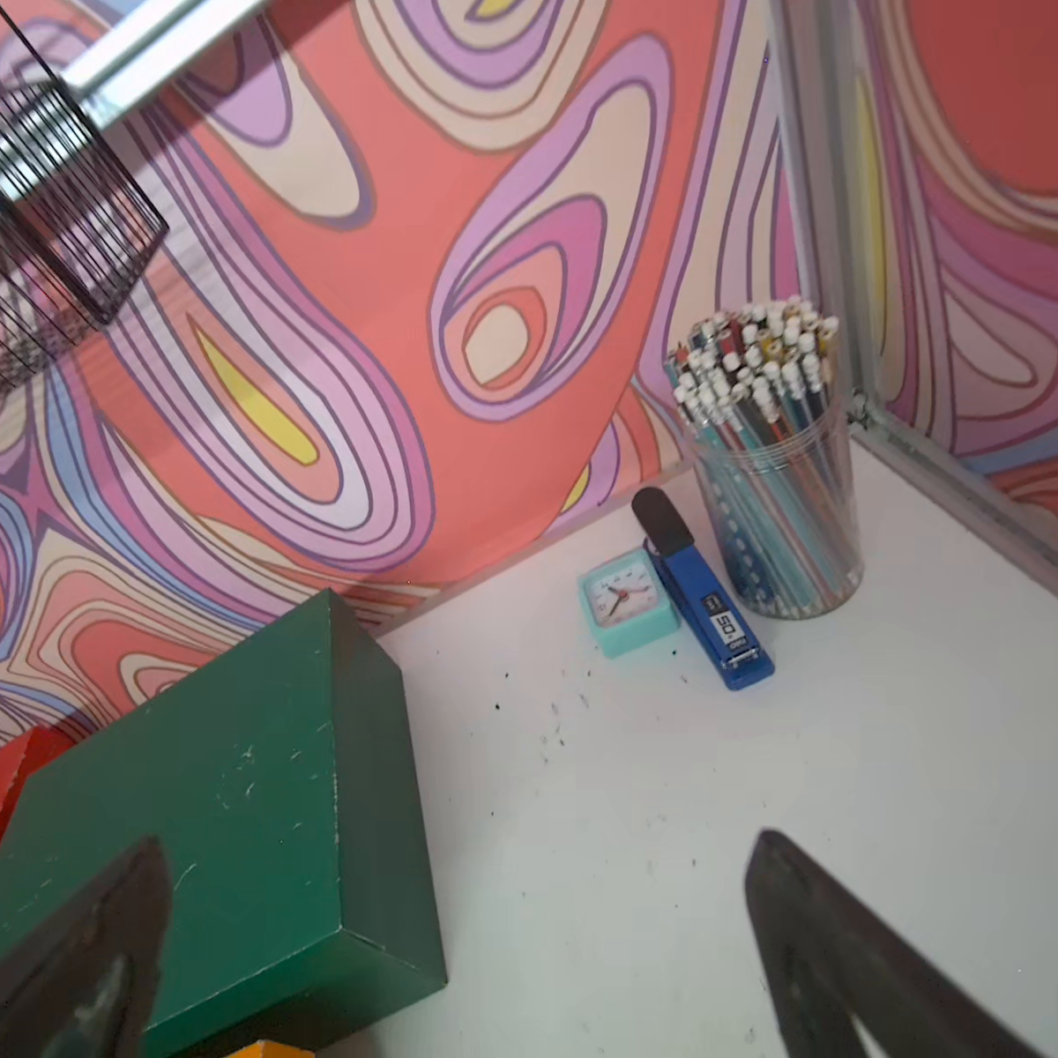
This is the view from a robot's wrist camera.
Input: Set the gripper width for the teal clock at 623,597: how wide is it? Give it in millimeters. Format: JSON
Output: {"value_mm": 63}
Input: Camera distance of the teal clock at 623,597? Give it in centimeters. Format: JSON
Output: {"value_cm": 46.2}
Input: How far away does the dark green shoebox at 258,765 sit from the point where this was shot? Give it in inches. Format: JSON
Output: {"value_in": 15.8}
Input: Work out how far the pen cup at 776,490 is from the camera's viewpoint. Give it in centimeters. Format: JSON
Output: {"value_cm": 34.4}
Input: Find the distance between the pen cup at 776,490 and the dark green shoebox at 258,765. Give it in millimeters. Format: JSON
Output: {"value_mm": 368}
